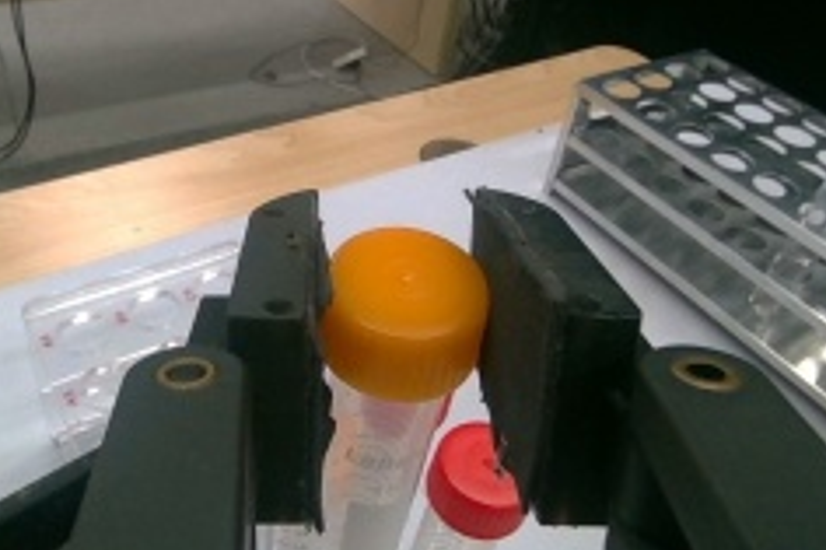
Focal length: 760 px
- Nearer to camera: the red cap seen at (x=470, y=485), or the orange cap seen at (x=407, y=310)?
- The orange cap
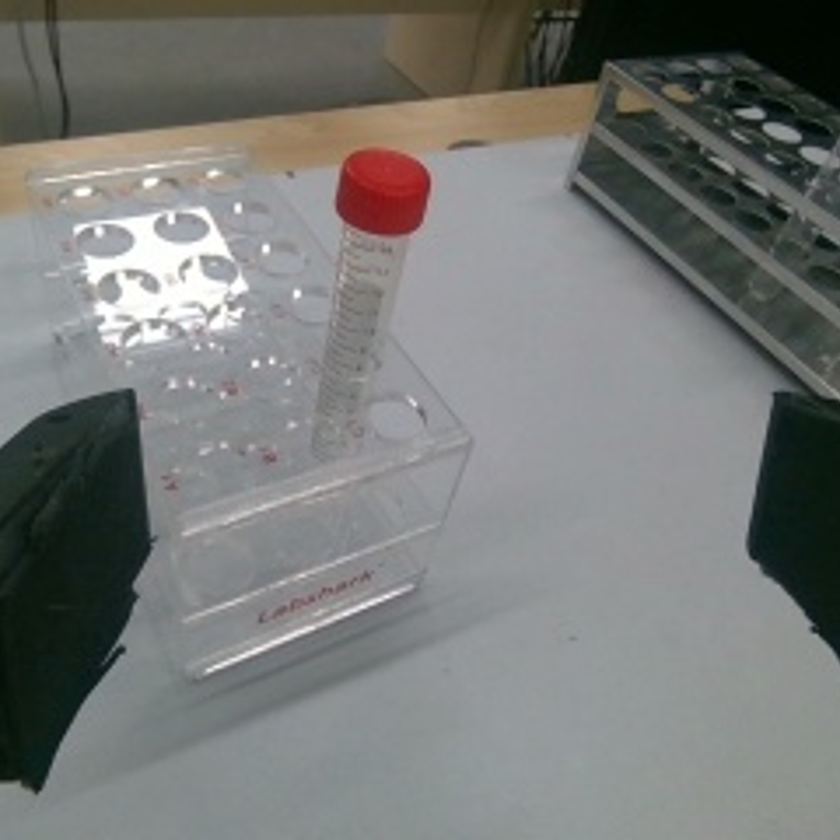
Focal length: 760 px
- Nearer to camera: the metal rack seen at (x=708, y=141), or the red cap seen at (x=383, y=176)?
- The red cap
